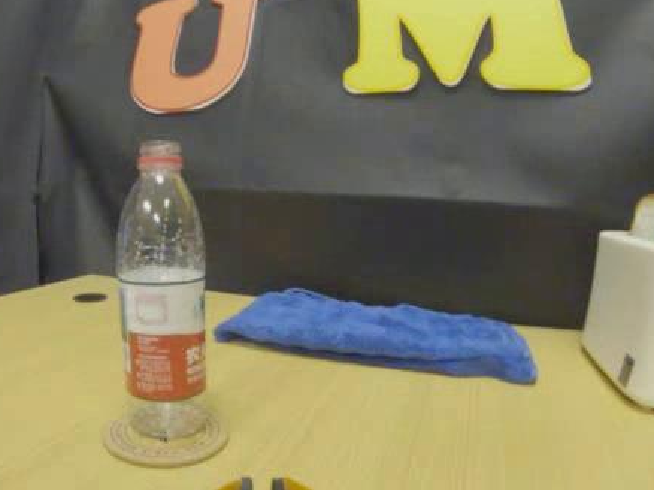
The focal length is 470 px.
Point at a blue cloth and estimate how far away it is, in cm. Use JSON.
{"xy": [402, 336], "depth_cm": 51.1}
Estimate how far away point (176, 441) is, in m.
0.316
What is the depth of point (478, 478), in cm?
26.8
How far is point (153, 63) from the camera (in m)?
0.847
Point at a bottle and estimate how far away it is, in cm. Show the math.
Position in the image: (163, 239)
Endpoints: (120, 291), (204, 289)
Size in the image = √((204 − 120)² + (291 − 289)²) = 84 px
Actual size ≈ 5.3 cm
Depth = focal length × actual size / size in the image = 470 × 5.3 / 84 = 29.7 cm
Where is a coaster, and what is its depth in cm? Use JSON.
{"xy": [150, 453], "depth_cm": 29.7}
